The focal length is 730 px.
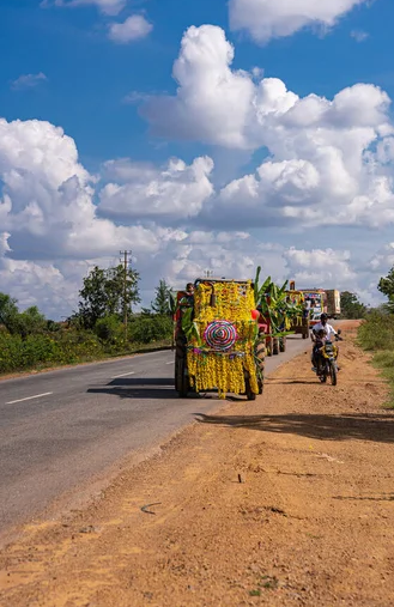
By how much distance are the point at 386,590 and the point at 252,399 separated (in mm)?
12075

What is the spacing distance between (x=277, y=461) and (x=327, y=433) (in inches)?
108

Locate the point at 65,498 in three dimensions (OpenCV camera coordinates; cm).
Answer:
(-135, 200, 750)

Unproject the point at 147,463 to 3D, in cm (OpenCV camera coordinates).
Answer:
(-63, 206, 939)

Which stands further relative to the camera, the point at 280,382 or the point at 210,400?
the point at 280,382

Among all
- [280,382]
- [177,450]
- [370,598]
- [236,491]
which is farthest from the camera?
[280,382]

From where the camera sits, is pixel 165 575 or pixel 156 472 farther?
pixel 156 472

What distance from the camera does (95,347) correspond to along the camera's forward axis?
43956 millimetres

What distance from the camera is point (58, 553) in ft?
18.4

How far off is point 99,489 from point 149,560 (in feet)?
8.60

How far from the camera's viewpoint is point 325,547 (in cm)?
576

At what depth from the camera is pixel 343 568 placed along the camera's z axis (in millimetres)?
5277

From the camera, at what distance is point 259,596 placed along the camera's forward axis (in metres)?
4.66

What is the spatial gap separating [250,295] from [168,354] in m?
20.8

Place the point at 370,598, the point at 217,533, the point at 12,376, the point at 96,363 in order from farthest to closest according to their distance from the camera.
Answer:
the point at 96,363 → the point at 12,376 → the point at 217,533 → the point at 370,598

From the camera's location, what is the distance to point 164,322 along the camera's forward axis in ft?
192

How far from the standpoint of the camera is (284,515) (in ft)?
22.1

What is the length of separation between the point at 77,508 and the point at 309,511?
223 centimetres

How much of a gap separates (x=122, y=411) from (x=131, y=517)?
820 cm

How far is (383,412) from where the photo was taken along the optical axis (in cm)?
1479

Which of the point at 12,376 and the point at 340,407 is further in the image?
the point at 12,376

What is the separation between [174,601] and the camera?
458 centimetres

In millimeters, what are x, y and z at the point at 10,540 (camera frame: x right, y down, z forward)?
(-1533, 1947, 6009)
